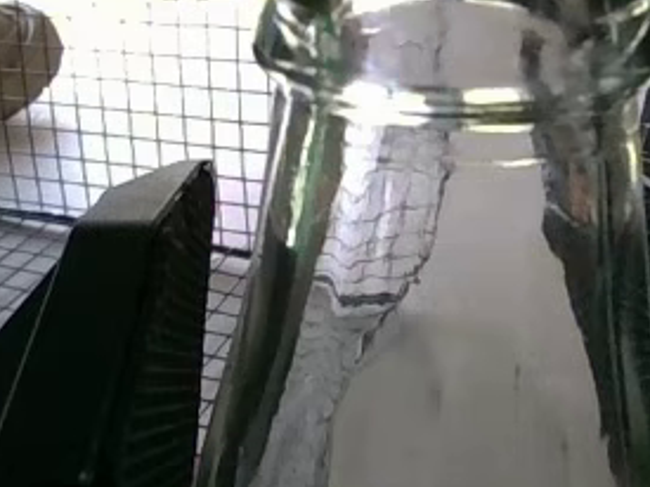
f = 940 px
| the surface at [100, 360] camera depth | 7.0 cm |
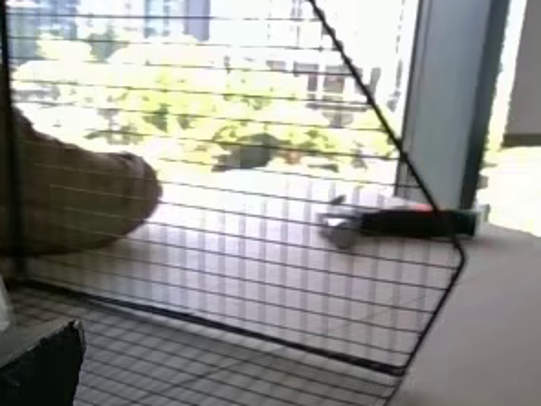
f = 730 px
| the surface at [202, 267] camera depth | 50.5 cm |
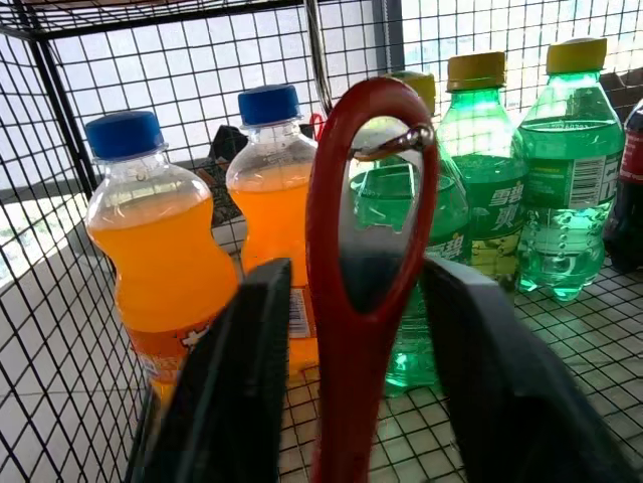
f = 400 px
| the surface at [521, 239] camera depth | 27.7 cm |
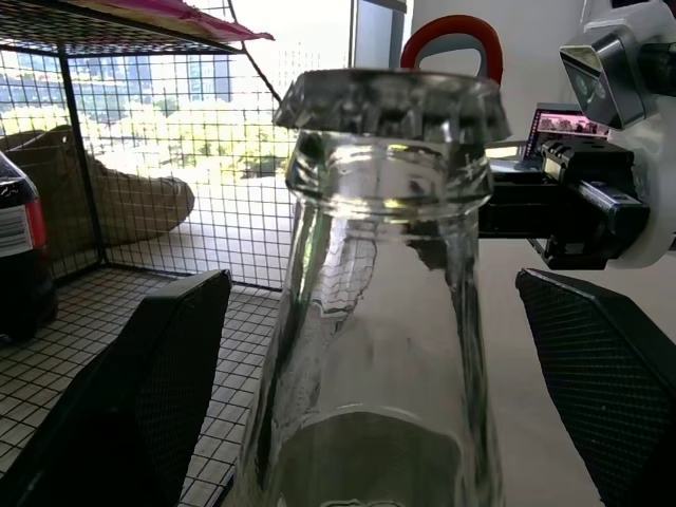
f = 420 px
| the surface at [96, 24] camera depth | 23.7 cm |
